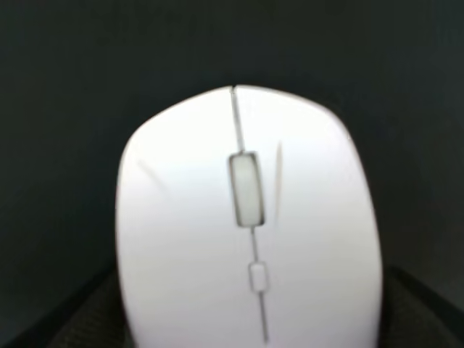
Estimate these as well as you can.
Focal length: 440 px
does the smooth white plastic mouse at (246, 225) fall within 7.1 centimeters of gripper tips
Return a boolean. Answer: True
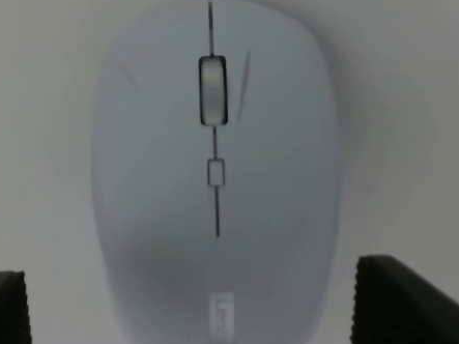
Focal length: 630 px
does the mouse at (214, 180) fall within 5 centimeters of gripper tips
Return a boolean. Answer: True
